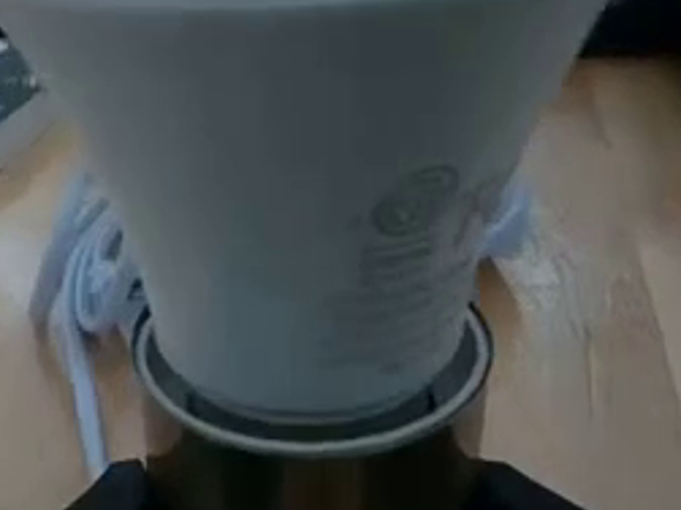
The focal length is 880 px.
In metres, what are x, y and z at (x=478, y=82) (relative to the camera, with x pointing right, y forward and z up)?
(0.009, 0.060, 0.011)

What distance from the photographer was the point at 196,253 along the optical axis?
2.79 inches

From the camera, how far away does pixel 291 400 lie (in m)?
0.078

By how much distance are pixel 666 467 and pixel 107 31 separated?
0.532 ft

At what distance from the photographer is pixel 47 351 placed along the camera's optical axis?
23.6cm

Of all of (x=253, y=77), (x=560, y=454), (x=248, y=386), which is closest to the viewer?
(x=253, y=77)

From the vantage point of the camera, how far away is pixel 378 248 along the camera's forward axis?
0.225ft

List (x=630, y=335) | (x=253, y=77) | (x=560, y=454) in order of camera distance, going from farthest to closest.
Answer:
(x=630, y=335)
(x=560, y=454)
(x=253, y=77)

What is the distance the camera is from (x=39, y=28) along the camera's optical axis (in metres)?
0.060

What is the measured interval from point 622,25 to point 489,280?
8.06 inches

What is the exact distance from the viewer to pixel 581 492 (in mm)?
180

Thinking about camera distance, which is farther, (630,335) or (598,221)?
(598,221)

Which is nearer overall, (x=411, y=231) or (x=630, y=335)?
(x=411, y=231)

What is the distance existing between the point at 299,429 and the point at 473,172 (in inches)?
1.10

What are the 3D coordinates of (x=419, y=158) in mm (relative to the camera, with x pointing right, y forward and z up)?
(5, 63, 7)

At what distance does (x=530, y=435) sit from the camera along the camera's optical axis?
19.6 centimetres

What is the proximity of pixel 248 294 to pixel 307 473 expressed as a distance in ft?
0.060

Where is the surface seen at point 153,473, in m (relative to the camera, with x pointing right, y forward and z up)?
(-0.020, 0.089, -0.023)

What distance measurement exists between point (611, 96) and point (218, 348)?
329 mm

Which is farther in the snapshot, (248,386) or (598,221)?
(598,221)

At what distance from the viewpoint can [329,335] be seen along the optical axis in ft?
0.241

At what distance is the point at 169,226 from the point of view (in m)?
0.070

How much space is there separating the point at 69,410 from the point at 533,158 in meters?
0.193
